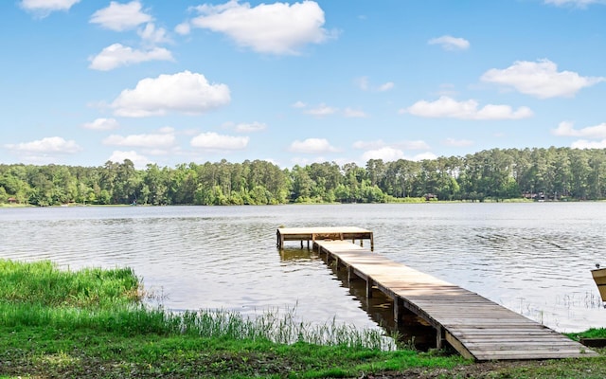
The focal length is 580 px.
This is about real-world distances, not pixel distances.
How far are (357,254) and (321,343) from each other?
12.0m

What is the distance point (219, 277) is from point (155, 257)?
25.6 ft

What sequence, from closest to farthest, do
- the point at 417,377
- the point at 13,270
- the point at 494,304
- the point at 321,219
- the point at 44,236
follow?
1. the point at 417,377
2. the point at 494,304
3. the point at 13,270
4. the point at 44,236
5. the point at 321,219

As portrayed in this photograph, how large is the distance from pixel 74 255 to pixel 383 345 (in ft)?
72.5

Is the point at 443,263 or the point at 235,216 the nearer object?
the point at 443,263

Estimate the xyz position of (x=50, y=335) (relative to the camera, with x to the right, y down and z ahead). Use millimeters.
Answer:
(-4140, 2400, 9539)

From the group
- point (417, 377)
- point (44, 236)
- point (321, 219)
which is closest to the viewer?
point (417, 377)

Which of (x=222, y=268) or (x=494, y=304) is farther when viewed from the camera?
(x=222, y=268)

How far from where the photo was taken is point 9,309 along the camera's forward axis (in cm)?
1116

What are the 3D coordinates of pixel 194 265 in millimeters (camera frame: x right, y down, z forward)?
(-4440, 3121, 23812)

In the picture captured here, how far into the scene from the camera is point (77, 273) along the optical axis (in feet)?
57.8

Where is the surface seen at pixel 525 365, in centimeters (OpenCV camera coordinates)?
(281, 223, 737)

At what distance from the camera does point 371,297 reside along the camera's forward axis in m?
15.9

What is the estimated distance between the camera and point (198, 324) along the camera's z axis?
10953 mm

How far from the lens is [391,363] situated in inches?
306

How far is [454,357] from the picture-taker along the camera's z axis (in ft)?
26.9

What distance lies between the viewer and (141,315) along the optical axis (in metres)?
10.9

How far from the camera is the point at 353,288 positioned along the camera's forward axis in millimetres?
17906

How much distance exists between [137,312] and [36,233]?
3721cm

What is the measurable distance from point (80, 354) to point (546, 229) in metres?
40.5

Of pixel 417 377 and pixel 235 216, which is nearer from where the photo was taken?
pixel 417 377

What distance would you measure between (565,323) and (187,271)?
13.8 meters

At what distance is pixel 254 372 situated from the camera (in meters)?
7.42
